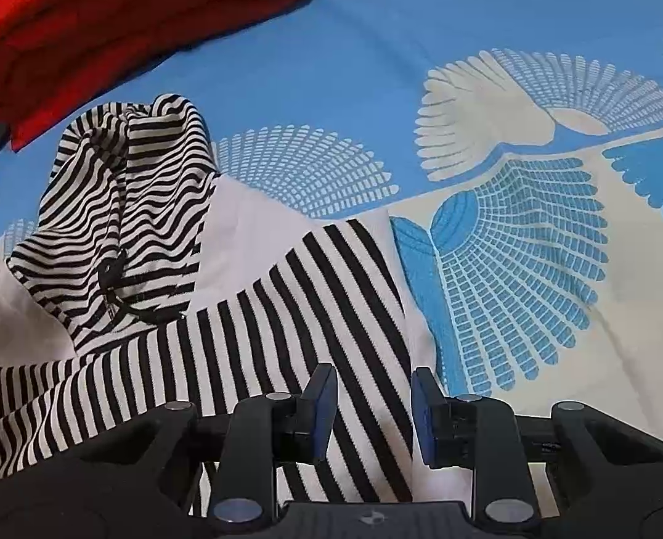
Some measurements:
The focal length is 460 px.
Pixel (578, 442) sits 0.069 meters from the camera.
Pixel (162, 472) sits 0.066 meters from the camera.
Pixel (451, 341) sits 0.261 meters from the camera.
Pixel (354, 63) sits 0.466 meters from the camera.
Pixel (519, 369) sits 0.238 meters from the camera.
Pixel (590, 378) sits 0.221 meters from the camera.
